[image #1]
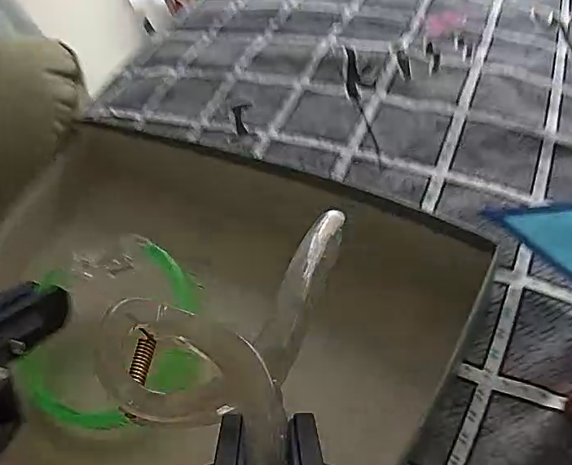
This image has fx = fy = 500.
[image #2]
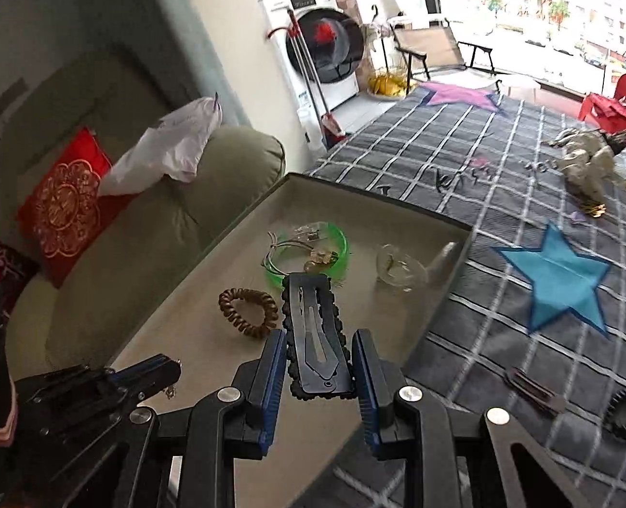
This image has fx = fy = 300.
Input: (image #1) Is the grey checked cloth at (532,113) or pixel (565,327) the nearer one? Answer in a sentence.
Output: Comparing how far the grey checked cloth at (532,113) and pixel (565,327) are from the camera, the nearer is pixel (565,327).
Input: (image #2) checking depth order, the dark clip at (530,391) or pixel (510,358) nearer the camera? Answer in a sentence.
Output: In the comparison between the dark clip at (530,391) and pixel (510,358), the closer to the camera is the dark clip at (530,391).
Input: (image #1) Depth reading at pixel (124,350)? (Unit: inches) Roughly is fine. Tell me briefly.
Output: The z-distance from the camera to pixel (124,350) is 6 inches.
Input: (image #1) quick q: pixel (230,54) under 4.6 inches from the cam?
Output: no
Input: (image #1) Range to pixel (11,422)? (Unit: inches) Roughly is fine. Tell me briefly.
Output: The distance between the lens and pixel (11,422) is 5 inches.
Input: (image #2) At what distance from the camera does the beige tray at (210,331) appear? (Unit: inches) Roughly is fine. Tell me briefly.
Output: The depth of the beige tray at (210,331) is 10 inches.
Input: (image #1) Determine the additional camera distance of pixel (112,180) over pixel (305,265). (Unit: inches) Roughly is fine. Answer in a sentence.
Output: How much farther pixel (112,180) is than pixel (305,265) from the camera: 4 inches.
